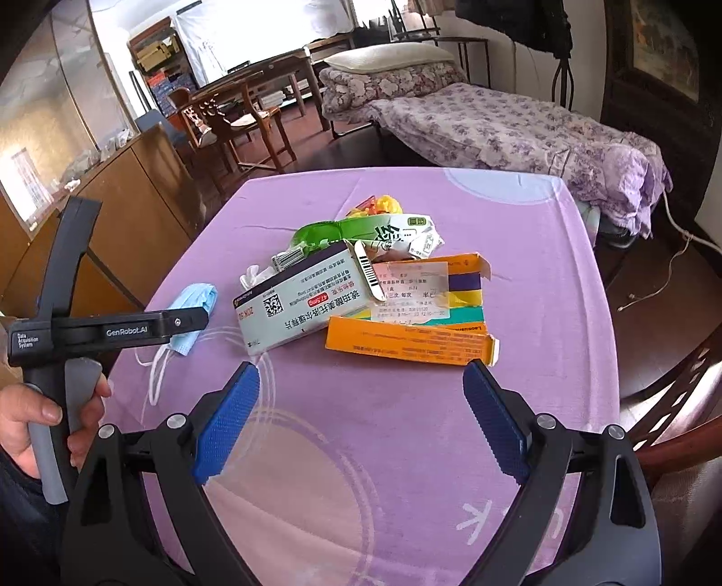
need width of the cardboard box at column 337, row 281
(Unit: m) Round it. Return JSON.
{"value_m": 0.05}
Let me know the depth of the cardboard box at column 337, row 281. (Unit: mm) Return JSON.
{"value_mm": 175}
